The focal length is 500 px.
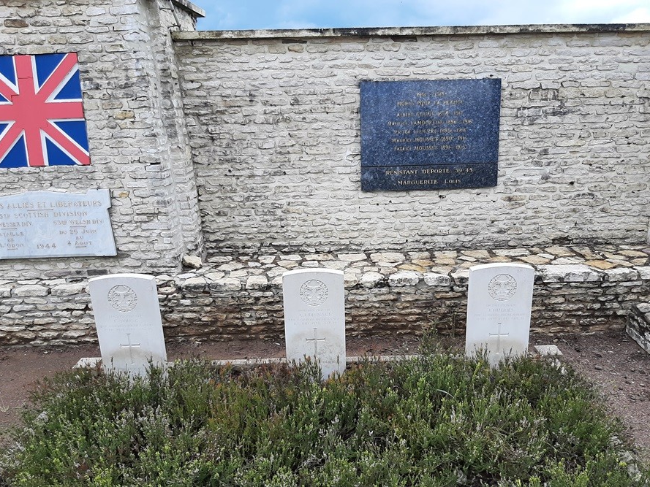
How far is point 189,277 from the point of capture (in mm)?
5954

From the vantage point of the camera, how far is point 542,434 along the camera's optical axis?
3.60 metres

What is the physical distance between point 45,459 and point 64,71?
3928mm

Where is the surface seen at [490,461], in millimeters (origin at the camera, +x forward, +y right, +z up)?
(3448, 1153, -1520)

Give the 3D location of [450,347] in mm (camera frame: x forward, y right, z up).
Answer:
(4864, 1236, -1027)

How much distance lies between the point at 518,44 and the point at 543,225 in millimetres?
2396

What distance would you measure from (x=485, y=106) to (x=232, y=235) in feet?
12.2

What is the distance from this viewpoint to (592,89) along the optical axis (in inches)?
245

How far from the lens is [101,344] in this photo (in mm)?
4909

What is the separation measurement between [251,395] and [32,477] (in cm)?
158

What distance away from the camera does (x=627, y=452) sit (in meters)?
3.62

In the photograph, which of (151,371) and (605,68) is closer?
(151,371)

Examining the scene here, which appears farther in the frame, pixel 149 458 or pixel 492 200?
pixel 492 200

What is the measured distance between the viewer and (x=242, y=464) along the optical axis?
11.8ft

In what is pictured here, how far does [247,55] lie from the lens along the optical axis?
20.3 feet

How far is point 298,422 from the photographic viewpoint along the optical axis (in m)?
3.87

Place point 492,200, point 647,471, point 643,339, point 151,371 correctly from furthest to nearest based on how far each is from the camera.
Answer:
1. point 492,200
2. point 643,339
3. point 151,371
4. point 647,471

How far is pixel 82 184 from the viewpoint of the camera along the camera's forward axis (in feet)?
18.8

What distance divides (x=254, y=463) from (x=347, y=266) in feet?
10.2

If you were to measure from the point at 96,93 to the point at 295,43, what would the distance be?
2.37 metres

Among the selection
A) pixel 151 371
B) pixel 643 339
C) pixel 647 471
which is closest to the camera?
pixel 647 471

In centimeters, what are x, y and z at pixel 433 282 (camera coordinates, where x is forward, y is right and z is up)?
(570, 125, -45)
